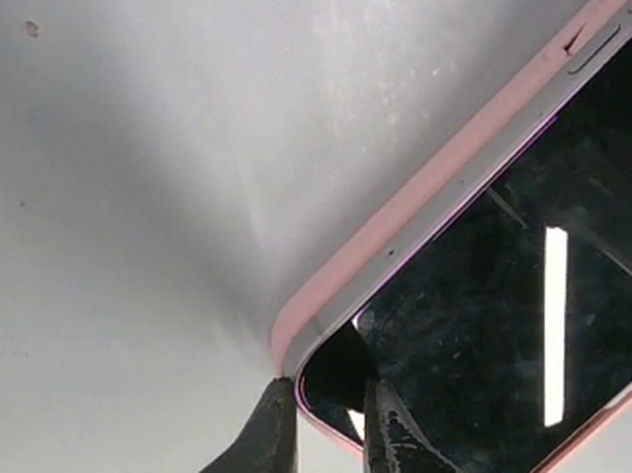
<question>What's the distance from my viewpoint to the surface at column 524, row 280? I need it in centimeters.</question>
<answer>It's about 14.9 centimeters away.</answer>
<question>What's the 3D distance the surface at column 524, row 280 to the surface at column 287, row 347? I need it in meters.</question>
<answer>Straight line: 0.050 meters.</answer>
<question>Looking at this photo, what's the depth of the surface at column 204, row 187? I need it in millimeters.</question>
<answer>Depth: 145 millimeters.</answer>
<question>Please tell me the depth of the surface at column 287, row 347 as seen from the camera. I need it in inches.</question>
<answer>Its depth is about 6.1 inches.</answer>
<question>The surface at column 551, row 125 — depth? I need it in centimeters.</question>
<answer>Estimated at 14.0 centimeters.</answer>
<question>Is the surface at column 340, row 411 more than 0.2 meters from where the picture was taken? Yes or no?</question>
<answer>no</answer>
